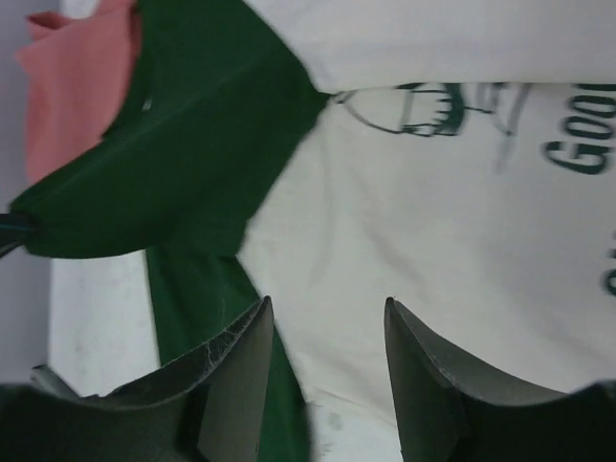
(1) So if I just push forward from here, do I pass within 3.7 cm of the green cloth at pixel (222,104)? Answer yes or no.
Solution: No
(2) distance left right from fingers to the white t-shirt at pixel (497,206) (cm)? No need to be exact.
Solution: Right 9 cm
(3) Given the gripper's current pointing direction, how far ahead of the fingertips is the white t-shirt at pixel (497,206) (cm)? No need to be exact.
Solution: 8 cm
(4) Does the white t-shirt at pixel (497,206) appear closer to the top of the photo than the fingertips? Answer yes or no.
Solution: Yes
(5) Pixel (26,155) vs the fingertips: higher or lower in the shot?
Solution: Higher
